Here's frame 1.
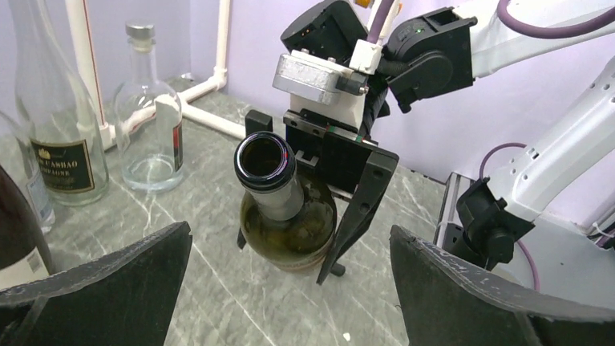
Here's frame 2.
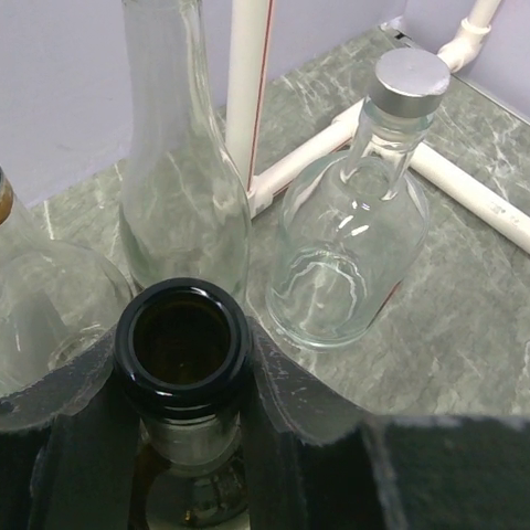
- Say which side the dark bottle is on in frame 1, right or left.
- left
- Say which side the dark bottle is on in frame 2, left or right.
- left
